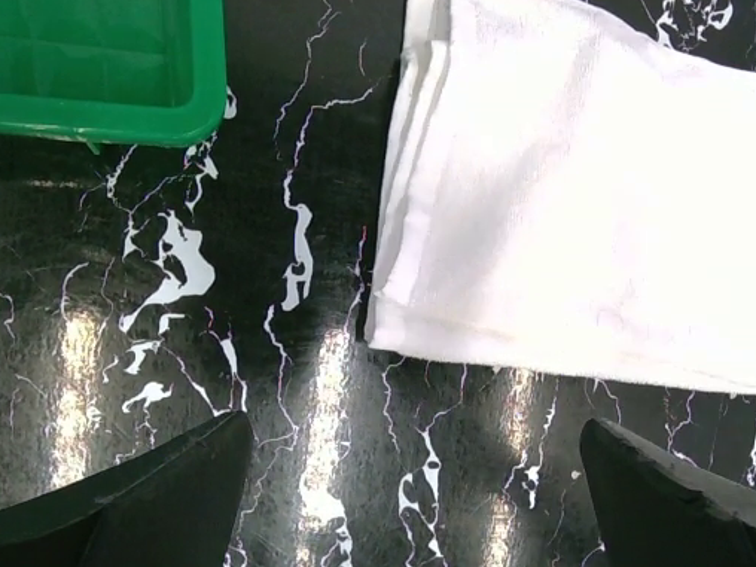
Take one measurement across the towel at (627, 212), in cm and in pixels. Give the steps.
Actual size ≈ 20.3 cm
Opposite edges: (609, 378), (648, 38)
Size in pixels = √((648 - 609)² + (378 - 38)²) = 342 px
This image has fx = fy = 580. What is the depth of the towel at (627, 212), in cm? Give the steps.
Distance = focal length · actual size / size in pixels = 580 · 20.3 / 342 = 34.4 cm
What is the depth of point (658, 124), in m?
0.344
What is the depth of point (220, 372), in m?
0.280
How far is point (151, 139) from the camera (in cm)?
20.3
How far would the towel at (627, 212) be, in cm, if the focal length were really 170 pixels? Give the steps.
Distance = focal length · actual size / size in pixels = 170 · 20.3 / 342 = 10.1 cm
